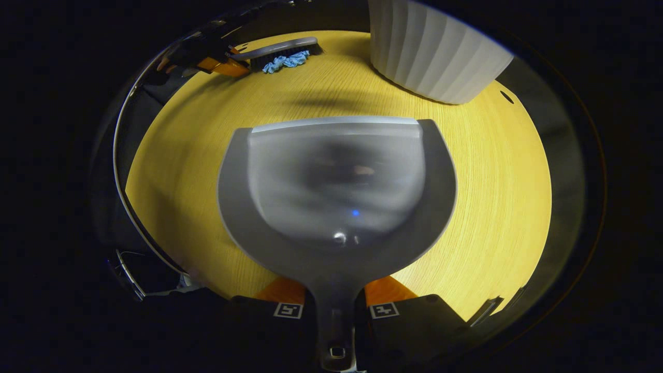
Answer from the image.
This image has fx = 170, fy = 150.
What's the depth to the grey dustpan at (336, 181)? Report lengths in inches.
about 5.8 in
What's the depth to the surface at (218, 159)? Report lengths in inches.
about 6.4 in
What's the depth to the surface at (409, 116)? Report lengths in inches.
about 6.3 in
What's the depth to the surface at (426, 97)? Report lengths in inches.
about 6.5 in
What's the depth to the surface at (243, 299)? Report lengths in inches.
about 2.5 in
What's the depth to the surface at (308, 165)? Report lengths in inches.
about 6.0 in
